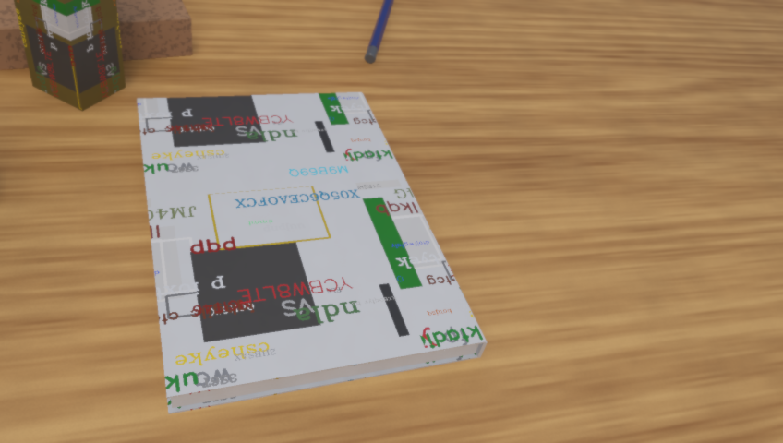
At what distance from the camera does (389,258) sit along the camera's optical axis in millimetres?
344

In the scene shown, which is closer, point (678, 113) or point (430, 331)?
point (430, 331)

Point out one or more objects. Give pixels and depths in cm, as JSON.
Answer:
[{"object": "book", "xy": [289, 249], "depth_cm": 33.6}]

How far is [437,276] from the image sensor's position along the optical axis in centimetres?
34.0

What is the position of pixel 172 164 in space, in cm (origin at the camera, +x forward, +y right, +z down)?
(36.7, -12.1, -3.1)

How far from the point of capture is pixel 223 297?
0.307 metres

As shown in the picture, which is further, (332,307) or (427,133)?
(427,133)

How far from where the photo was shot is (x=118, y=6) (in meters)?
0.448

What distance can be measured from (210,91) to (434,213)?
0.175 m

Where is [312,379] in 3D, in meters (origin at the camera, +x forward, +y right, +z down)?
(0.295, -0.035, 0.070)

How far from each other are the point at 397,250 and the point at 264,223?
0.070m

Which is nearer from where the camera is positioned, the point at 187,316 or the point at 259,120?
the point at 187,316

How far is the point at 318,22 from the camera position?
542 mm

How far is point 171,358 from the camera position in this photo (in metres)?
0.279

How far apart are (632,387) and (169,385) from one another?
0.708 feet

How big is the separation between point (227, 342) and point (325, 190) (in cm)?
11.5

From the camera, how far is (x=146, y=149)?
373mm

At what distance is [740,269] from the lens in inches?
16.05
